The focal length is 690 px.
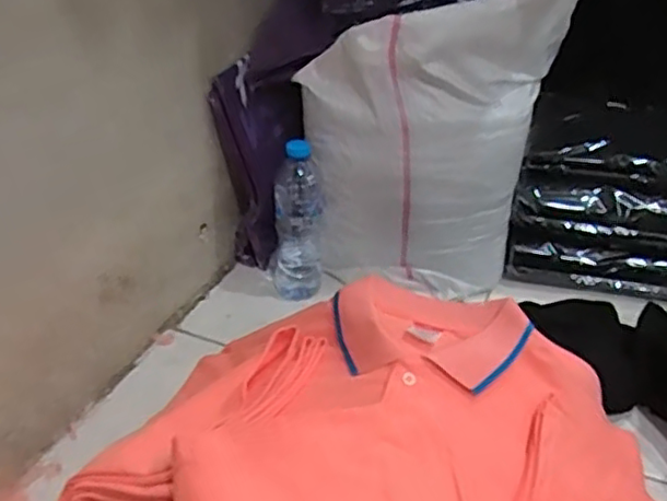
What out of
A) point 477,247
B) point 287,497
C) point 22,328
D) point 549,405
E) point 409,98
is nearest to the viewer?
point 287,497

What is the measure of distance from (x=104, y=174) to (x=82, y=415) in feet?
0.900

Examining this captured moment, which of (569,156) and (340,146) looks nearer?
(340,146)

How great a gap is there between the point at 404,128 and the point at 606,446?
44.1 cm

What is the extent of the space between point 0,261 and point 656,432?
0.724 m

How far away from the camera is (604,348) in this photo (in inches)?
35.08

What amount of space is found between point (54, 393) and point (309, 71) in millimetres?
497

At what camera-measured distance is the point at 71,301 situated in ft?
2.490

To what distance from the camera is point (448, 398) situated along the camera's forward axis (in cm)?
58.5

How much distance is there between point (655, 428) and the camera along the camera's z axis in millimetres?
794

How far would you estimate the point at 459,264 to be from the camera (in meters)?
1.011

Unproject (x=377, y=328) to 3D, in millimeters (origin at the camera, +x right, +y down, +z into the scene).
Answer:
(41, 72, 639)

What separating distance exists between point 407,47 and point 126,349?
1.650ft

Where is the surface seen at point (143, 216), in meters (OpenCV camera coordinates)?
(-0.233, -0.042, 0.850)

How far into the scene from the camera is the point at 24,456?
2.361ft

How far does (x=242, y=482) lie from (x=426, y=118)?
21.02 inches

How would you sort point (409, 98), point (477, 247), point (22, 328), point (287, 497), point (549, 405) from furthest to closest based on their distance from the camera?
point (477, 247) → point (409, 98) → point (22, 328) → point (549, 405) → point (287, 497)

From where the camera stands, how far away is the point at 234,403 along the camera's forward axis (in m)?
0.640

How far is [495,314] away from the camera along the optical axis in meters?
0.672

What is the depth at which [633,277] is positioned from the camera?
100.1 centimetres

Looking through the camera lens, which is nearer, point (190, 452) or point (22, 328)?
point (190, 452)

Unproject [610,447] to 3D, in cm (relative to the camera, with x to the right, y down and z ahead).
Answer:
(27.4, 19.5, 68.5)

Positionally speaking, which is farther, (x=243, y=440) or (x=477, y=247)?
(x=477, y=247)
